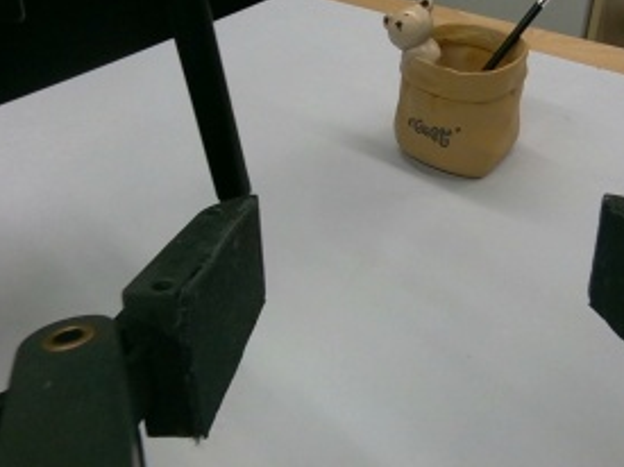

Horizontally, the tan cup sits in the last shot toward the right.
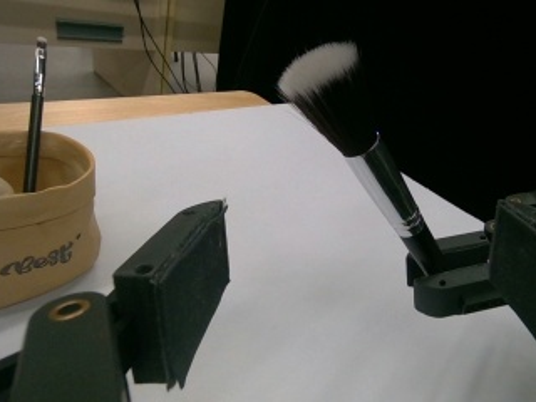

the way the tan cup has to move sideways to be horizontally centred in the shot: right.
